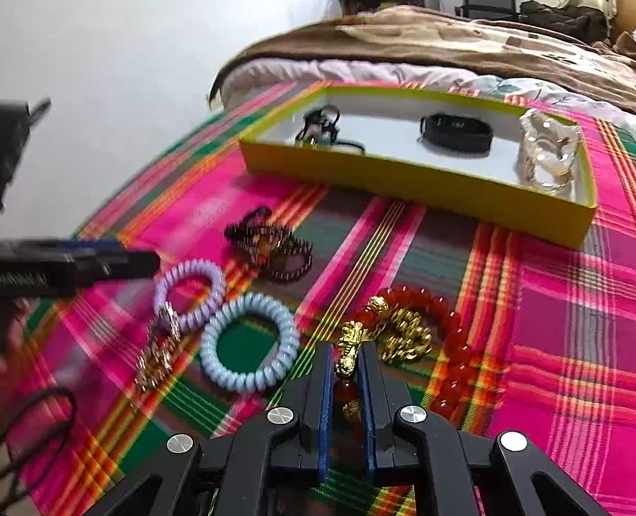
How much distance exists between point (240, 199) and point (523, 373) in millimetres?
232

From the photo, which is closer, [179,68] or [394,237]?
[394,237]

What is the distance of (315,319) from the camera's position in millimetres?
164

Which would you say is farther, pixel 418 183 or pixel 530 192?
pixel 418 183

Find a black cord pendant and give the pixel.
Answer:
[321, 127]

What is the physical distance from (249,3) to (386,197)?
1.909 m

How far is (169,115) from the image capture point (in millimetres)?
1317

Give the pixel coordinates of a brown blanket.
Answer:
[503,48]

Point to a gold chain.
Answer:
(157, 360)

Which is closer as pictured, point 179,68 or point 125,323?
point 125,323

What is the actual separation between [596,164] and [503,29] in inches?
59.86

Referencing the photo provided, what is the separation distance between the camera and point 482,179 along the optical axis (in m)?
0.166

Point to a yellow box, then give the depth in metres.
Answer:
(413, 185), 0.200 metres

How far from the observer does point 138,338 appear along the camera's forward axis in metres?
0.176

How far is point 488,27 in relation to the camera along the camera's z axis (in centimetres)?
115.1

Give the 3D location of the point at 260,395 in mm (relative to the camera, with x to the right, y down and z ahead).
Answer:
(-27, 63, 139)

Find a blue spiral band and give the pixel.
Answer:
(250,349)

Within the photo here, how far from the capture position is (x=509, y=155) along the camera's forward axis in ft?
0.766

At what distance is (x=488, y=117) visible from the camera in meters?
0.260

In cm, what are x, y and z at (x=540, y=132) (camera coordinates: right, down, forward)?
(17.7, -10.4, 20.3)

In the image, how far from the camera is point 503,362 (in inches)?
4.89

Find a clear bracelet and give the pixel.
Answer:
(548, 154)

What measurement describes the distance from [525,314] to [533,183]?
11.0 cm
